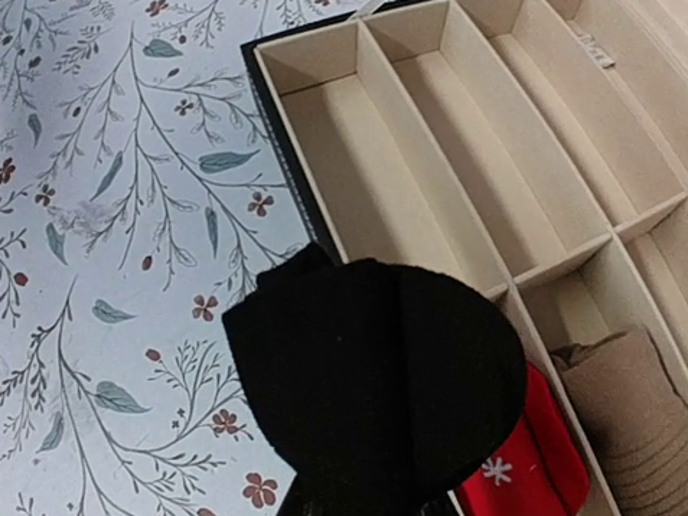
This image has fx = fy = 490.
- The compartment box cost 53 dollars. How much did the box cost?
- 53 dollars
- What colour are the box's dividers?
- Beige
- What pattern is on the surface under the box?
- Flowers, leaves and branches
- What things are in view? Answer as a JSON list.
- ["compartment box", "black folded cloth", "red cloth item", "tan knitted item", "floral surface"]
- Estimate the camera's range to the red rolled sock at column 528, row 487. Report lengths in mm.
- 162 mm
